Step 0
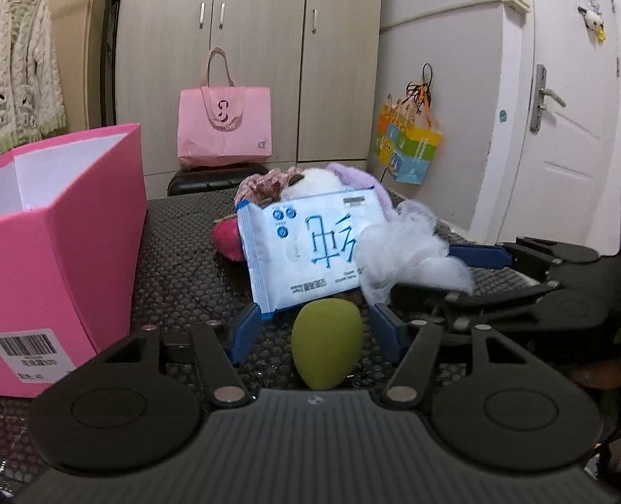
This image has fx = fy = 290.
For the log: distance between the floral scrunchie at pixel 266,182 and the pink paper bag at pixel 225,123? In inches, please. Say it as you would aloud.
twenty-eight inches

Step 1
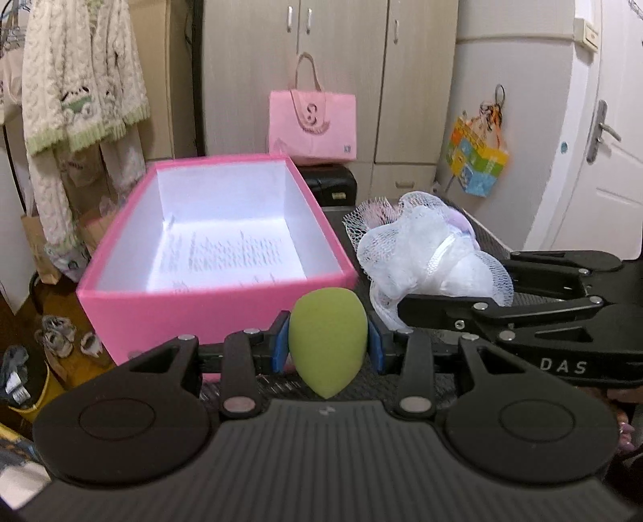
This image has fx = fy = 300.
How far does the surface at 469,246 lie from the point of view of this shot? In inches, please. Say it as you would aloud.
six inches

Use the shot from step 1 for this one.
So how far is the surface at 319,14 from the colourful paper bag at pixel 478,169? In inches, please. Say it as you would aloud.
thirty-two inches

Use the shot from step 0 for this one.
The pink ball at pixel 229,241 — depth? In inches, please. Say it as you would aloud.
nine inches

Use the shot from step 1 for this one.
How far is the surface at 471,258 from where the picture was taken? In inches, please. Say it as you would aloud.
six inches

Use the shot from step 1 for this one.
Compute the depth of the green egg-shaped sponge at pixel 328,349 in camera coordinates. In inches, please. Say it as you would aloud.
five inches

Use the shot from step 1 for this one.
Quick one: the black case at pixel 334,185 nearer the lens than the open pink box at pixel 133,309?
no

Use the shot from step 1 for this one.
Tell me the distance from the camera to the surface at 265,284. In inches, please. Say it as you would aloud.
seven inches

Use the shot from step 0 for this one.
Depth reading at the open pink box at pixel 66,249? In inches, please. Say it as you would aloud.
three inches

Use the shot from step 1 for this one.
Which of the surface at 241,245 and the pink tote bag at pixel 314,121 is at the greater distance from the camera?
the pink tote bag at pixel 314,121

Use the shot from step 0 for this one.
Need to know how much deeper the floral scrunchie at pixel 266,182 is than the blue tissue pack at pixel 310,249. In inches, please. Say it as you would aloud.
three inches

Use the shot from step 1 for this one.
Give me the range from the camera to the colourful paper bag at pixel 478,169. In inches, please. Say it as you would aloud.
thirty-six inches

